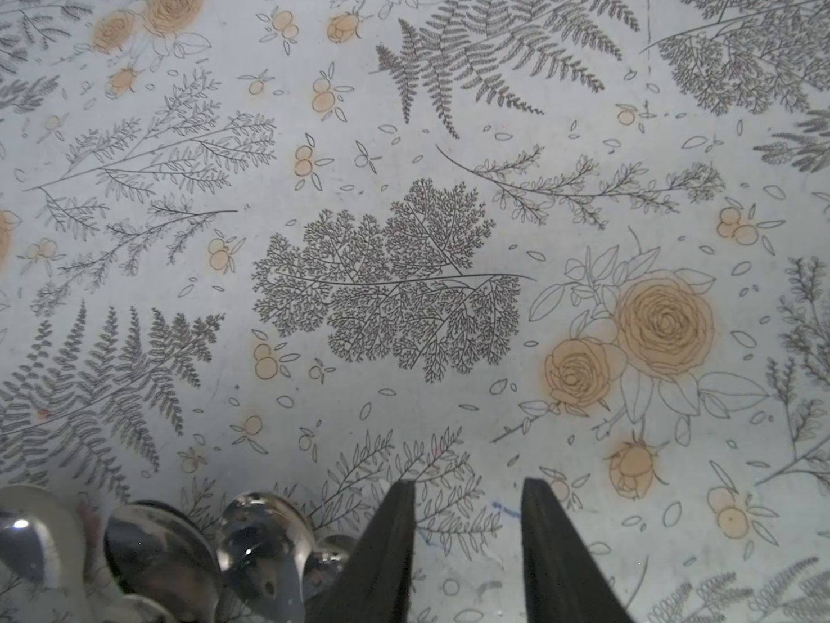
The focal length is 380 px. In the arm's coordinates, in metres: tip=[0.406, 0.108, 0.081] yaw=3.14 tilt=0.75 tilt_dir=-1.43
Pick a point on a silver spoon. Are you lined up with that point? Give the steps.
Silver spoon: pixel (265, 537)
Going straight down, the gripper lands at: (490, 462)
Error right in the image ~ -0.086 m
Error up in the image ~ -0.025 m
Image right, in the arm's axes = (cos(yaw), sin(yaw)) = (cos(3.14), sin(3.14)) = (-1.000, 0.002)
Image up, in the arm's axes = (-sin(yaw), cos(yaw)) = (-0.002, -1.000)
Move = error right * image right + error up * image up = -0.086 * (-1.000, 0.002) + (-0.025) * (-0.002, -1.000) = (0.086, 0.025) m
Goal = tip + move = (0.406, 0.108) + (0.086, 0.025) = (0.492, 0.133) m
Length of the move = sqrt(0.086**2 + 0.025**2) = 0.090 m
Lined up (within 0.02 m)? 0.090 >= 0.02, so no
